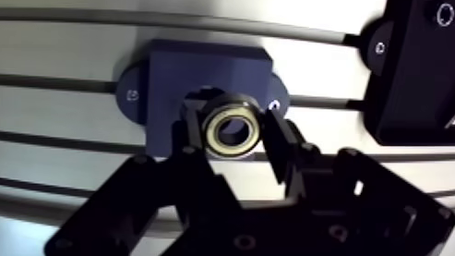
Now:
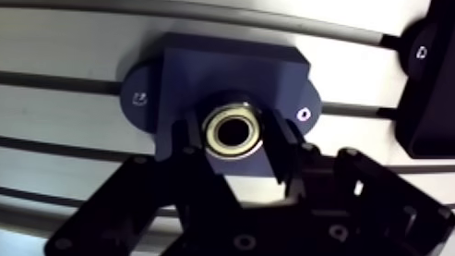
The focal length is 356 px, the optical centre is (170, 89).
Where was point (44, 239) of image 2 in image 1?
[54, 229]
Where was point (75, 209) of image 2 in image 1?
[82, 200]
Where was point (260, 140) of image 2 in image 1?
moved
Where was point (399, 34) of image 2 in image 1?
[358, 33]
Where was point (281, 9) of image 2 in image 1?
[249, 16]
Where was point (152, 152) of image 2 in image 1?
[144, 142]
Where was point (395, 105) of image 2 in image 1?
[362, 97]
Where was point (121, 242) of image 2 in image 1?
on the gripper
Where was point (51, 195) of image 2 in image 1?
[58, 185]
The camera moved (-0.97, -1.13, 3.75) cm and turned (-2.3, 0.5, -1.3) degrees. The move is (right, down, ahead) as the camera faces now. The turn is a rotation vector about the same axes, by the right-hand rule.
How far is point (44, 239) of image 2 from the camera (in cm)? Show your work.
Same point in image 1: (54, 229)
Lens distortion: too large to triangulate
Depth by eye ≈ 25.3 cm
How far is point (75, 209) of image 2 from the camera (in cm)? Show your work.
Same point in image 1: (82, 200)
Lens distortion: too large to triangulate
Depth by eye ≈ 25.3 cm
